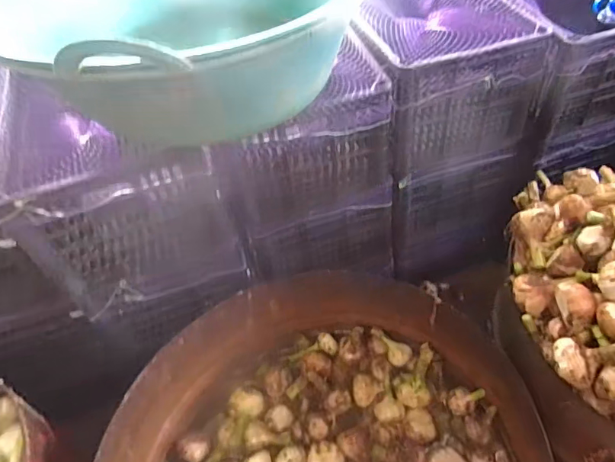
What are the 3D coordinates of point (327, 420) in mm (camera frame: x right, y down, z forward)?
(39, 327, 820)

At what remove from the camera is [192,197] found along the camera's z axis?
0.78m

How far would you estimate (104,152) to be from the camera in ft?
2.37

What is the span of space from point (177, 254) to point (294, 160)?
0.894 feet

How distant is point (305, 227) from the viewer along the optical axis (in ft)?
3.13

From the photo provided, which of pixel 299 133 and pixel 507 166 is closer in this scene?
pixel 299 133

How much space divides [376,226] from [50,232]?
2.040ft

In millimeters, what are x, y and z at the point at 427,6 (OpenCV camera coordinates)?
(259, -482, 962)

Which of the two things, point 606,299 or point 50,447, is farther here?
point 50,447

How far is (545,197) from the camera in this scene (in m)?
0.84

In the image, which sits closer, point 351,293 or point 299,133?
point 299,133

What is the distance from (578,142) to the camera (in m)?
1.05

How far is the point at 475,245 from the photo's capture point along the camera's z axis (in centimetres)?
119.0

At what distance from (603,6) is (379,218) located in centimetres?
63.7

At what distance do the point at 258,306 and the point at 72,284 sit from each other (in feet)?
1.01

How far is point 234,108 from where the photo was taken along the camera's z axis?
613mm

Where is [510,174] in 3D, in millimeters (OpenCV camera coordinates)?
(474, -131, 1036)

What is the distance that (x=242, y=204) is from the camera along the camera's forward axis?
838 millimetres

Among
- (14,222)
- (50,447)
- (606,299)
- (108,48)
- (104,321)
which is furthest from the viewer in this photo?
(104,321)

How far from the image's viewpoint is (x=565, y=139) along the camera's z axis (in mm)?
1018

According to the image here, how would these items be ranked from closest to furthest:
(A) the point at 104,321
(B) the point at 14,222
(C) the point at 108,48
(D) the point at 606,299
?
(C) the point at 108,48 < (D) the point at 606,299 < (B) the point at 14,222 < (A) the point at 104,321

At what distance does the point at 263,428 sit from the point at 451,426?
1.058ft

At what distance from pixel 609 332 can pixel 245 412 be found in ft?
1.94
